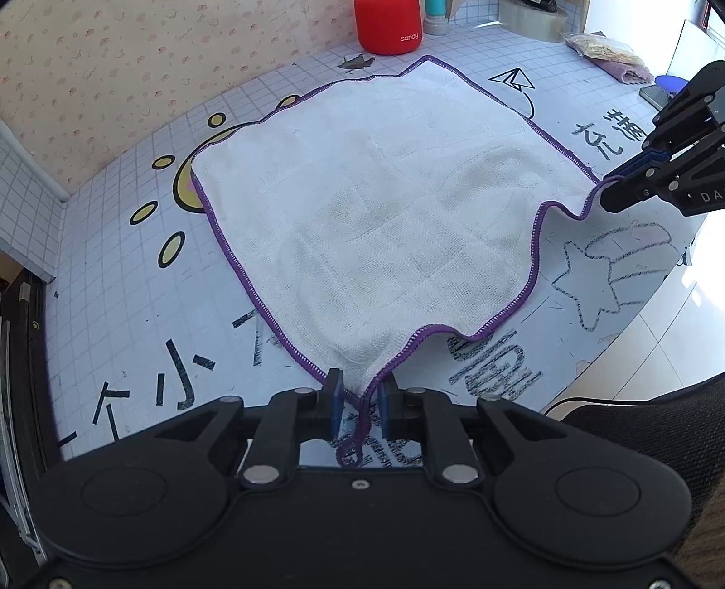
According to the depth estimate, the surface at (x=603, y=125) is 0.245 meters from the camera.
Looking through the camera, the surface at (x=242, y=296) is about 0.207 meters away.
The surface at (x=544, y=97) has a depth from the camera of 0.269 meters.
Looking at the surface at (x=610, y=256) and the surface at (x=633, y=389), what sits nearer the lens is the surface at (x=610, y=256).
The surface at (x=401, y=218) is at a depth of 0.212 meters.
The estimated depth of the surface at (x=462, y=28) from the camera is 0.357 meters.
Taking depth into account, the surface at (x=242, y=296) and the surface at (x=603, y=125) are 0.372 meters apart.
